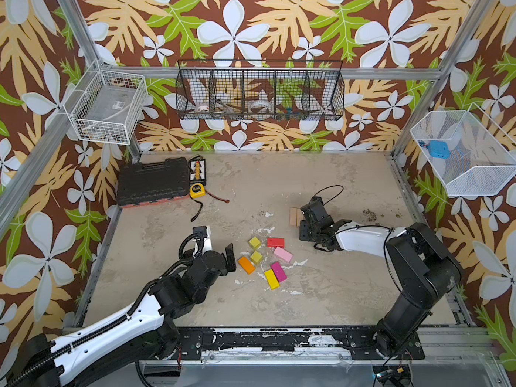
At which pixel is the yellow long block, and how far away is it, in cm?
(272, 279), 87.1 cm
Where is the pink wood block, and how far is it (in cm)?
(279, 251), 92.2 cm
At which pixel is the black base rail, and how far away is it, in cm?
(341, 342), 76.0 cm
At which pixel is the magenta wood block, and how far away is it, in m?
(281, 275), 0.879 m
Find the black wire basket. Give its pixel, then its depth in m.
(224, 90), 1.009 m
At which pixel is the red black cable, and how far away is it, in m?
(226, 200), 1.066 m
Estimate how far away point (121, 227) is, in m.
1.005
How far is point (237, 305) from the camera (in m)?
0.830
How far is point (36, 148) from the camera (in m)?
0.669
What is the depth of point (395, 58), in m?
0.930
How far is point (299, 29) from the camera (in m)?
0.848
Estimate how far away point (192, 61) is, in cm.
93.0
